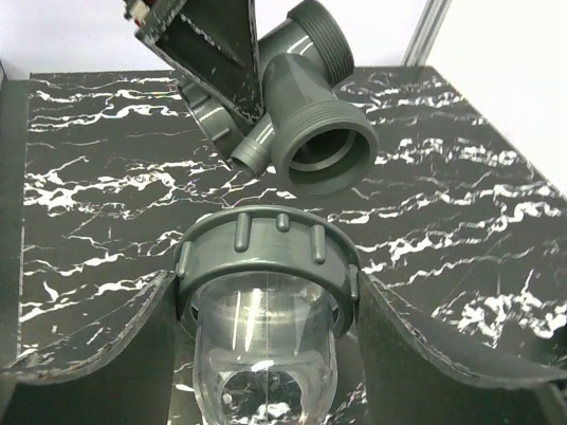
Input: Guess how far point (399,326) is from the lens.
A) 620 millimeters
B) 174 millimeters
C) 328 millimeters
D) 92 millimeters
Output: D
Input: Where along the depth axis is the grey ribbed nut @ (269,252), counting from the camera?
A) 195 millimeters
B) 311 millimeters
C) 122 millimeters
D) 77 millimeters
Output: C
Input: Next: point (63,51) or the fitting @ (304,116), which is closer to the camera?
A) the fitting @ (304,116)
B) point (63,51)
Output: A
